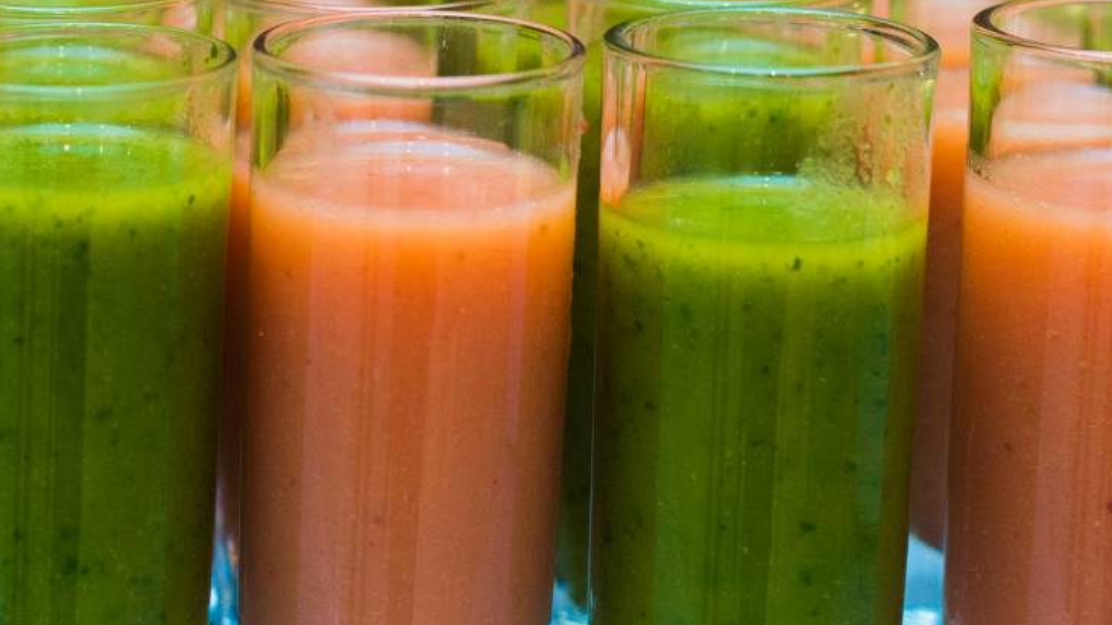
how far away is the glass rim near (418, 79) from the camera in this shot
A rough figure will do. Tell me briefly. Its depth is about 21 inches.
Estimate depth: the shot glass near (748, 476). A rough figure will do. Tell me briefly. Around 21 inches.
